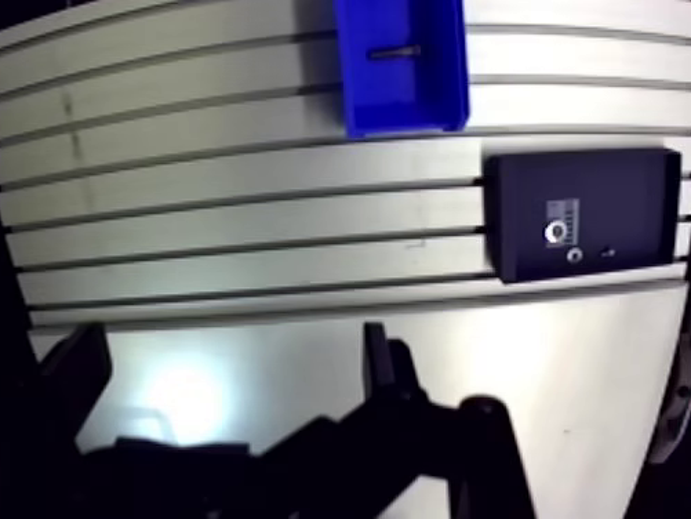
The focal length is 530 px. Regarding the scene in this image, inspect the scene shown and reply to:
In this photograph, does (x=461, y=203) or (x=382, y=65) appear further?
(x=461, y=203)

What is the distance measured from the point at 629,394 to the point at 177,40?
0.66 m

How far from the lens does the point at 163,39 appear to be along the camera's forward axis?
1.484ft

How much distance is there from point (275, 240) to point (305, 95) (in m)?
0.15

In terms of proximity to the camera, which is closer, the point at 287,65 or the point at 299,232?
the point at 287,65

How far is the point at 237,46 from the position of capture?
46.4 cm

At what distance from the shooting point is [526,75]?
1.540 feet

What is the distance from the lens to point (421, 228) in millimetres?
523

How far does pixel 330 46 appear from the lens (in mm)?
460

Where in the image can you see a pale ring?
(553, 232)

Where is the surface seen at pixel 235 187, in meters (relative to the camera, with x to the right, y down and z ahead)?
(-0.107, -0.071, 0.507)

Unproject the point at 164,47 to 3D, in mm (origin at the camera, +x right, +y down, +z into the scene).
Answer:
(-171, -203, 455)

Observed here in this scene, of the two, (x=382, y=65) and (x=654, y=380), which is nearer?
(x=382, y=65)

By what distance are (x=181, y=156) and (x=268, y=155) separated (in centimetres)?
8.9

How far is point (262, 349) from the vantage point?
0.56 m

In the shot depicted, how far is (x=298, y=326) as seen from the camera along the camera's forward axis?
0.55 m

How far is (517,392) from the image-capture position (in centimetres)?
58.4

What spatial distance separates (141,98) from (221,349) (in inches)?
10.92
